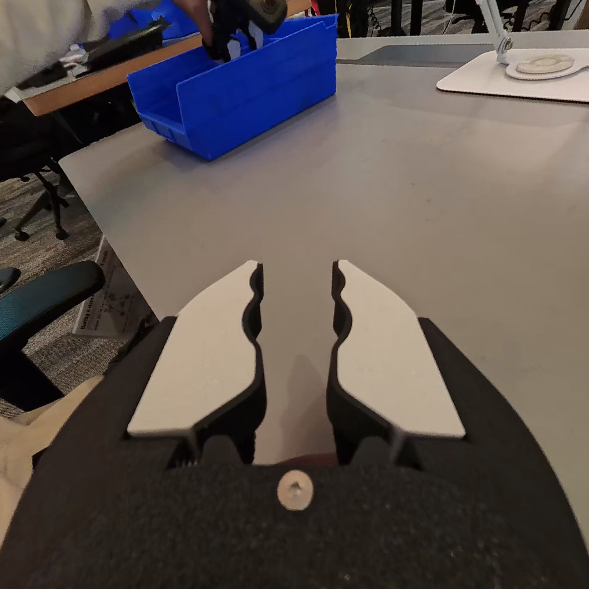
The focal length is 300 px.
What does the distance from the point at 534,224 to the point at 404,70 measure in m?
0.448

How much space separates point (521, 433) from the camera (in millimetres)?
62

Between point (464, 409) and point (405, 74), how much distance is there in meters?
0.613

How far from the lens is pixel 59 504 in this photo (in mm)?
53

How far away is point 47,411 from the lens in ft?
0.987

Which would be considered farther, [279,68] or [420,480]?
[279,68]

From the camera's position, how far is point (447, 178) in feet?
0.934

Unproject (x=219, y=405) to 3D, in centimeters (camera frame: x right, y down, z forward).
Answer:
(-1.7, 2.5, 6.8)

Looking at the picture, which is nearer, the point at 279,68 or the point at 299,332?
the point at 299,332

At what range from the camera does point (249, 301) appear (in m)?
0.100

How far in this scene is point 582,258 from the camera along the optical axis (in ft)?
0.644

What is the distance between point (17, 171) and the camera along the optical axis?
1628mm

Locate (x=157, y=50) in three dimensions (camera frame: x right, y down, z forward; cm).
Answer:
(-29.6, -53.5, 63.2)

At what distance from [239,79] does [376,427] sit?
1.514 feet

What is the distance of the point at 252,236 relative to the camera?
0.966ft

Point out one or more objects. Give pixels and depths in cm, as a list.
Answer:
- grey worktop [461, 208]: 25.3 cm

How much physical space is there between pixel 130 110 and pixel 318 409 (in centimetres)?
91.3
